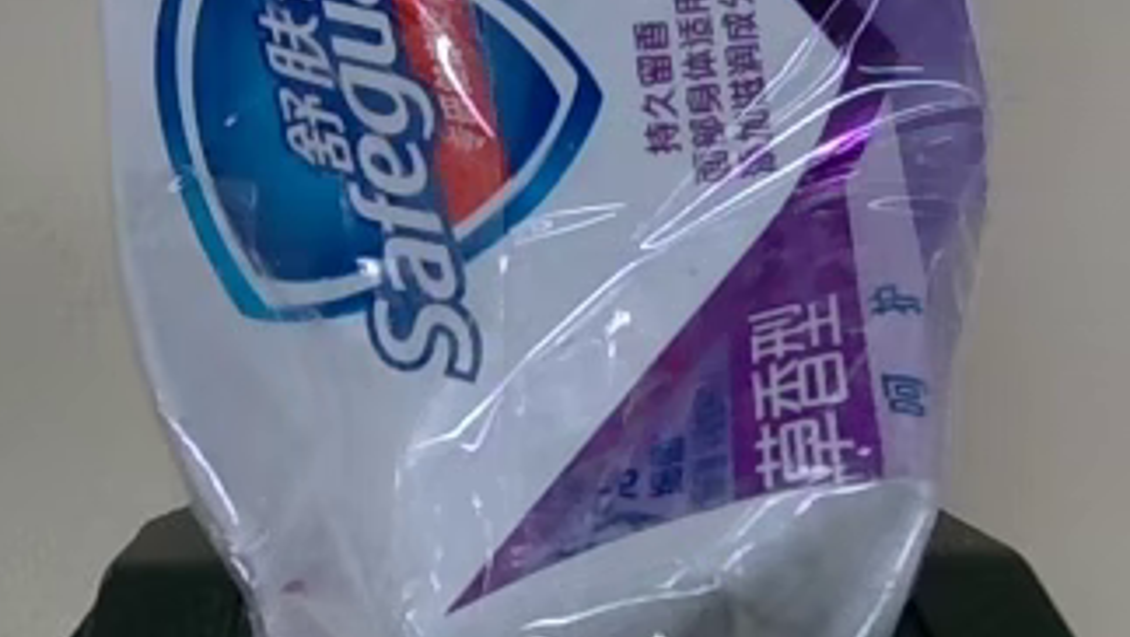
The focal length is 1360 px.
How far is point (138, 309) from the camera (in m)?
0.09
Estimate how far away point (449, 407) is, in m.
0.08
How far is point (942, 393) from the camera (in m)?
0.08
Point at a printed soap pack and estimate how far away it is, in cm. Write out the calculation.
Pixel: (544, 47)
Endpoints: (120, 225), (980, 191)
Apparent size = √((980 - 120)² + (225 - 191)²) = 861 px
Real size ≈ 5.6 cm
Depth = focal length × real size / apparent size = 1360 × 5.6 / 861 = 8.8 cm
